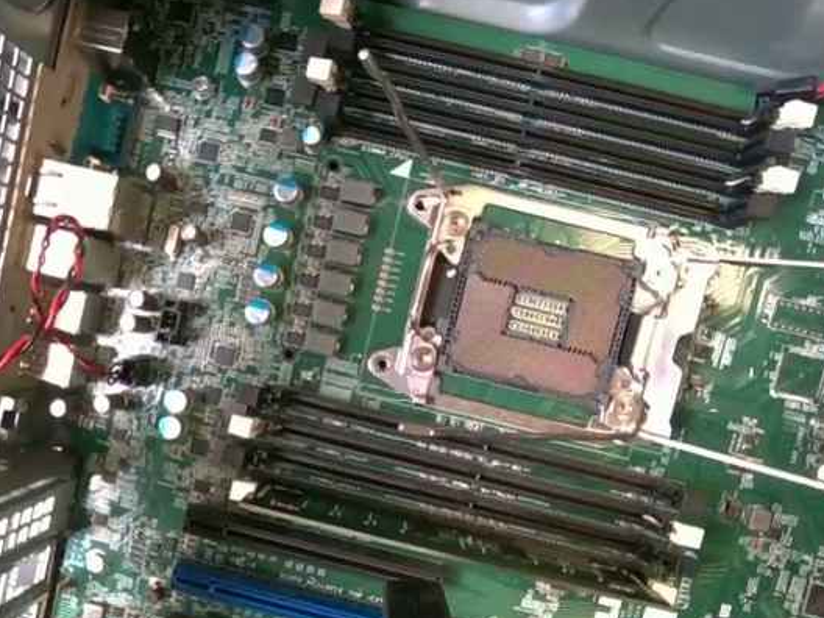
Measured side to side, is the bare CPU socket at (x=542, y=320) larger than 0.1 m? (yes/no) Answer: No.
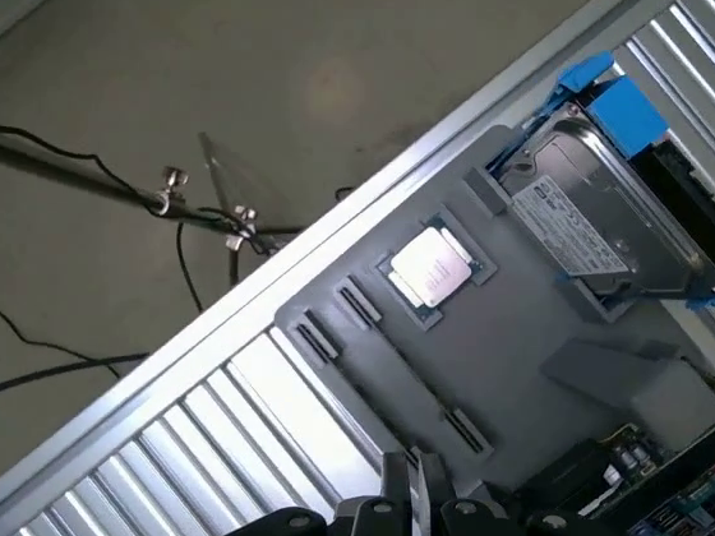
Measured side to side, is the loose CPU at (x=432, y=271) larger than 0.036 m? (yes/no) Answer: Yes.
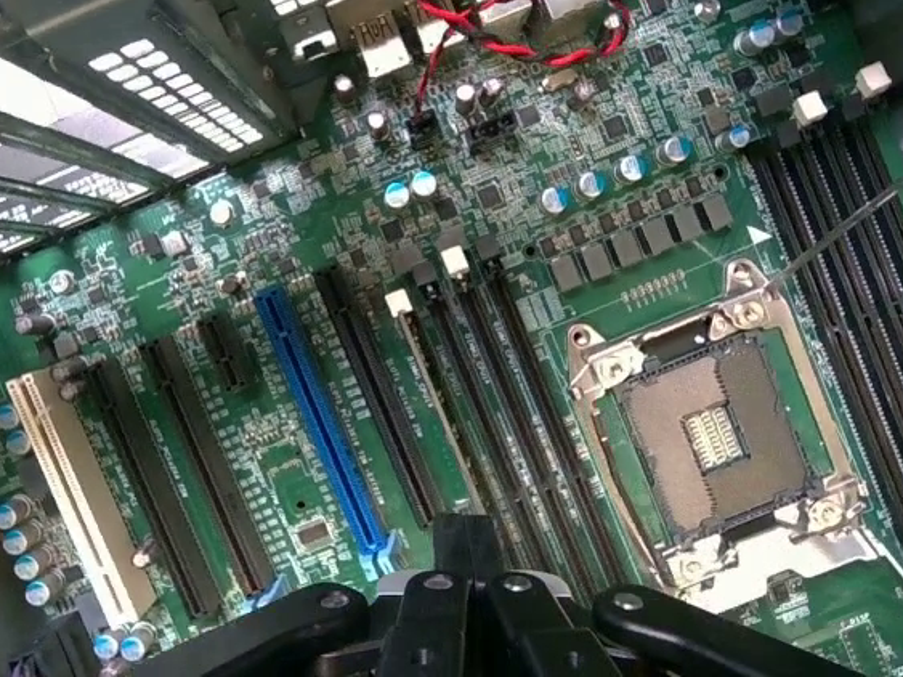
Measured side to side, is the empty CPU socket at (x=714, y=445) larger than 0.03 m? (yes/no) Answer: Yes.
